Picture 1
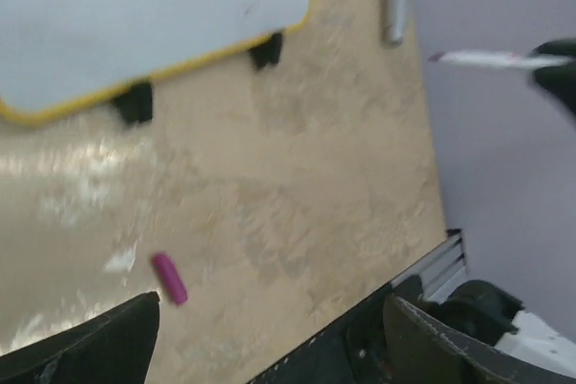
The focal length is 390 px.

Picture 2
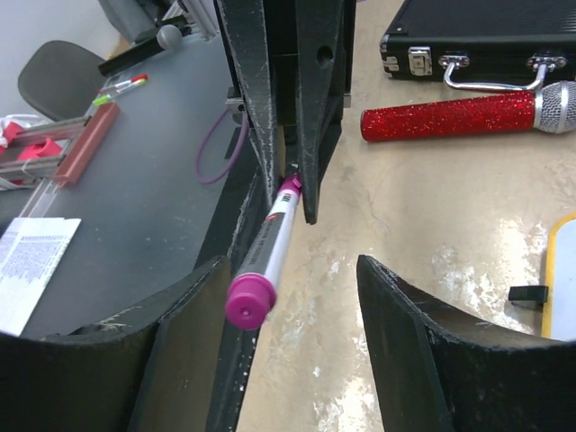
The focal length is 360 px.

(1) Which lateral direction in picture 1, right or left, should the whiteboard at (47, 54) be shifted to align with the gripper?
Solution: right
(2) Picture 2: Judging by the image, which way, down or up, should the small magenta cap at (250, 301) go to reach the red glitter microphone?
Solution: up
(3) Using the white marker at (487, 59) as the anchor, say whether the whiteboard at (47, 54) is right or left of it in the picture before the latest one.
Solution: left
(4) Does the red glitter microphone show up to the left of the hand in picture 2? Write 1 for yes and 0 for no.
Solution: 0
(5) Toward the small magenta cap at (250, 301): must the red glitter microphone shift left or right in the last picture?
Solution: left
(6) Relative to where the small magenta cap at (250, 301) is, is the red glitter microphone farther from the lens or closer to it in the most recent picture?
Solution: farther
